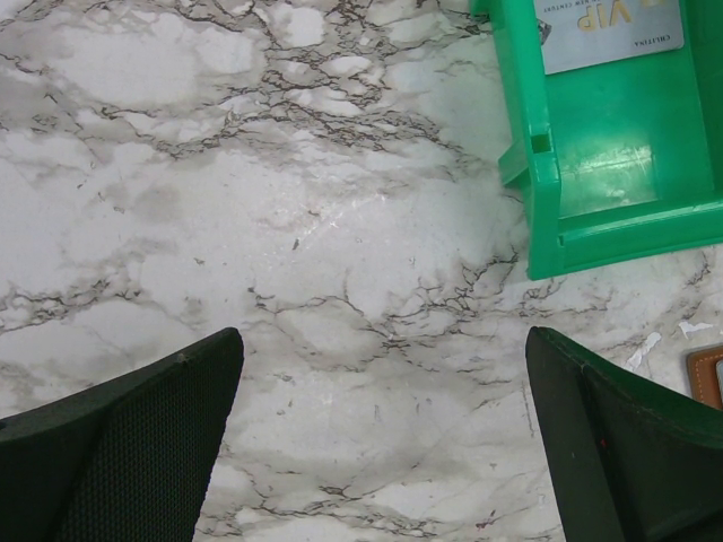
Starting from the brown card holder at pixel [700, 360], which way in the image do you go to reach the green bin at pixel [677, 143]: up or down?
=> up
On which side of the gripper does the brown card holder at pixel [700, 360] appear in the picture, right or left?
=> right
From the camera's view, is the green bin at pixel [677, 143] to the right of my hand? Answer yes or no.
=> Yes
i'm wondering: would 7 centimetres forward take the fingertips past the brown card holder at pixel [700, 360]? Answer yes or no.
=> Yes
